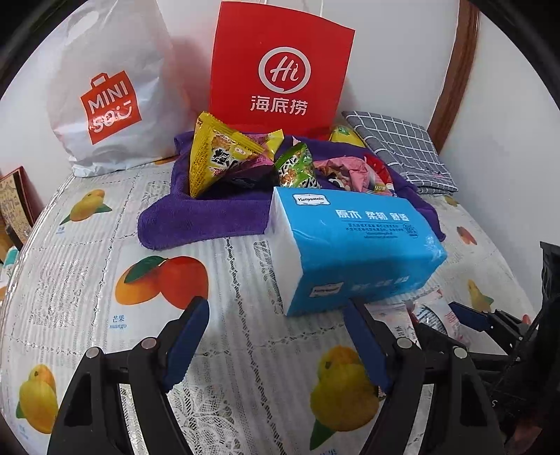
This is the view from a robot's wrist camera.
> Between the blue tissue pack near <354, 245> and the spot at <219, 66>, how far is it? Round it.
12 inches.
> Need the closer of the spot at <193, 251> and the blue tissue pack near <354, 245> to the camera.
The blue tissue pack near <354, 245>.
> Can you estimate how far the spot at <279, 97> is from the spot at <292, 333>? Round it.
13 inches.
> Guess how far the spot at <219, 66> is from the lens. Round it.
9 inches.
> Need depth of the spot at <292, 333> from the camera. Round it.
6 inches.
